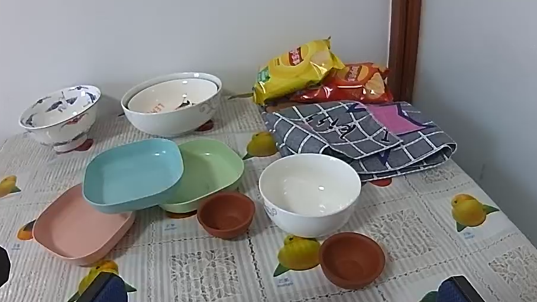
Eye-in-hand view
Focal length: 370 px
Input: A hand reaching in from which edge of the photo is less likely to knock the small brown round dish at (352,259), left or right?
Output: left
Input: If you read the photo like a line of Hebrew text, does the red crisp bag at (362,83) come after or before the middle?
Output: before
